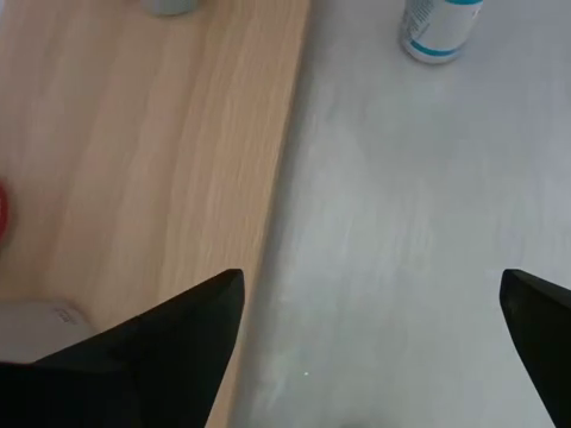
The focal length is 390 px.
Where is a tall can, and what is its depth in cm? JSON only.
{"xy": [438, 19], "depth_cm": 25.4}
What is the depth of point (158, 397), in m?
0.066
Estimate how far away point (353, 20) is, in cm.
30.7
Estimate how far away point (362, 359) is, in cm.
25.5
